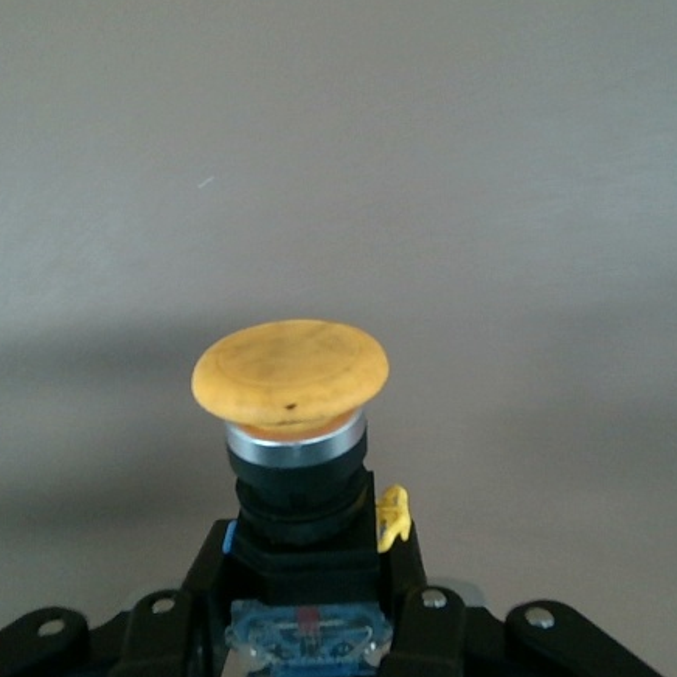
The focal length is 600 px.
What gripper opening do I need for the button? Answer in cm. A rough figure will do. 4
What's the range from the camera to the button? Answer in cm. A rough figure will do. 12
